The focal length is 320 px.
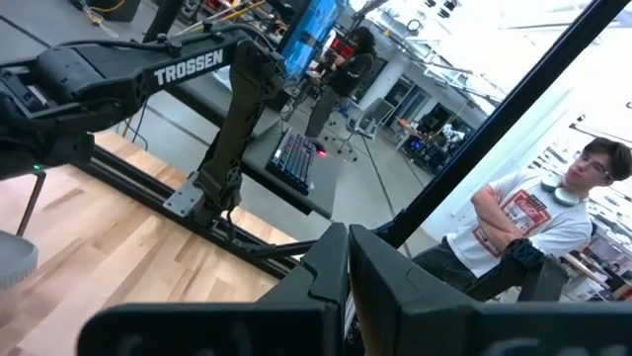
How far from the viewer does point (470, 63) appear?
4631 millimetres

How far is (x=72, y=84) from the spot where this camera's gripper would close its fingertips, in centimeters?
30.0

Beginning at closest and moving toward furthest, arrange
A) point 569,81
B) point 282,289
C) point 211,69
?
point 282,289, point 211,69, point 569,81

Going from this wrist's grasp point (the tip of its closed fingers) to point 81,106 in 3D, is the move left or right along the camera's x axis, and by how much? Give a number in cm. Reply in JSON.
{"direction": "left", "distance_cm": 22.0}

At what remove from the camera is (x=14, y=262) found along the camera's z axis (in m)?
0.325

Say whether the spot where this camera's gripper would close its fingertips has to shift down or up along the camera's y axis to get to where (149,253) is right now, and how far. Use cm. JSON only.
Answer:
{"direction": "down", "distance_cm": 11.2}

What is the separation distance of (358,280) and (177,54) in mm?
354

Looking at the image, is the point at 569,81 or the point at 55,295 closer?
the point at 55,295

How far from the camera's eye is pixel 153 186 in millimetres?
697

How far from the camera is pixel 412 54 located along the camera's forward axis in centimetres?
490.6

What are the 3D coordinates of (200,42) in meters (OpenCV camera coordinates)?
(-0.143, -0.169, 0.386)

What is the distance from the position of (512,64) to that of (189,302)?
5.131m

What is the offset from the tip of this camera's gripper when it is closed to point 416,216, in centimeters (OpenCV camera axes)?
(19.2, 5.4, 55.6)

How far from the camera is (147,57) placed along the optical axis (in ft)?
1.096

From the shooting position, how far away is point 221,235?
704mm

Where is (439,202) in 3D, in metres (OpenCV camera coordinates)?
(0.246, 0.043, 0.649)

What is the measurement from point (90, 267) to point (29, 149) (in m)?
0.279

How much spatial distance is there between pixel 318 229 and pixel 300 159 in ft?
5.723

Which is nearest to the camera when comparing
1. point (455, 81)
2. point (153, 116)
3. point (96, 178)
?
point (96, 178)

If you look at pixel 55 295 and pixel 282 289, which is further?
pixel 55 295

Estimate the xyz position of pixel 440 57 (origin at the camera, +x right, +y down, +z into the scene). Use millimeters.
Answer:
(1840, -1856, 4795)

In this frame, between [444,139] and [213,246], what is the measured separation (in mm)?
4908

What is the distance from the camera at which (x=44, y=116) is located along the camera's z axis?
0.262 m

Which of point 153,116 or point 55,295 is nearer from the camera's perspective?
point 55,295

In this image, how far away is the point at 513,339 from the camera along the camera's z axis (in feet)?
0.117

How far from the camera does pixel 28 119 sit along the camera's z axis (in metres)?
0.257

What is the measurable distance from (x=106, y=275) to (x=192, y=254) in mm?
160
